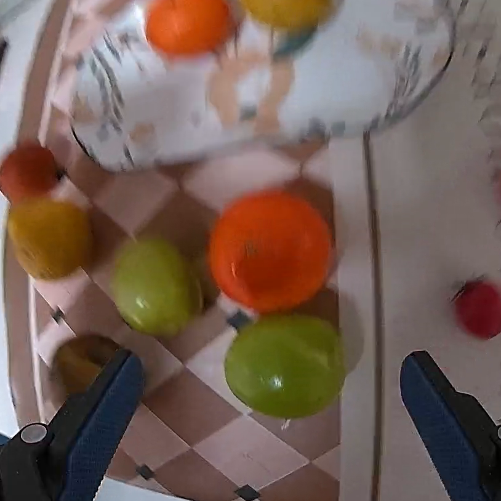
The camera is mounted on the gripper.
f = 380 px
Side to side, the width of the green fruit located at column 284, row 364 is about 58 mm.
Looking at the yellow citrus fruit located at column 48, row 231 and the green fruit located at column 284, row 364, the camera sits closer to the green fruit.
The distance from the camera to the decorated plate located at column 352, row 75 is 207 mm.
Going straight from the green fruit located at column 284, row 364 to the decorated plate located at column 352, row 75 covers 168 mm.
